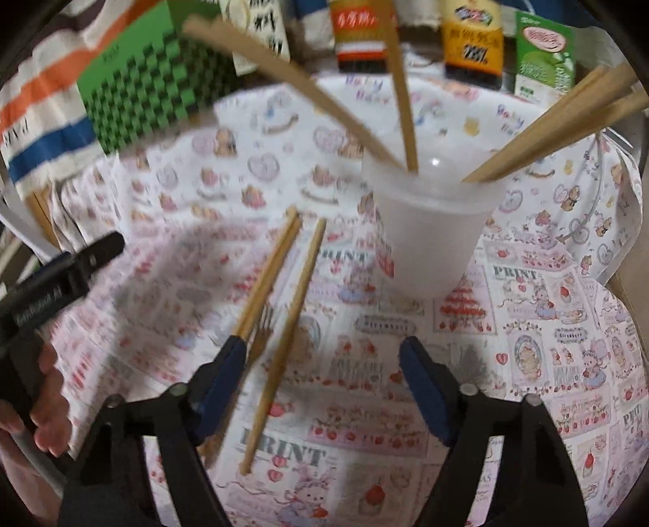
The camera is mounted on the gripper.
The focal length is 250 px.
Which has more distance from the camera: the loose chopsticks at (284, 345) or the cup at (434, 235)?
loose chopsticks
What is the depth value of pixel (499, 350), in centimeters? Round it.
14
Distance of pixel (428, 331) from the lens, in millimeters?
162
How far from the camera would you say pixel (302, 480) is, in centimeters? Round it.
11
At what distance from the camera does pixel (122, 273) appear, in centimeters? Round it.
26
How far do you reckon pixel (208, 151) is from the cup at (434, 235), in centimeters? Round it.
23
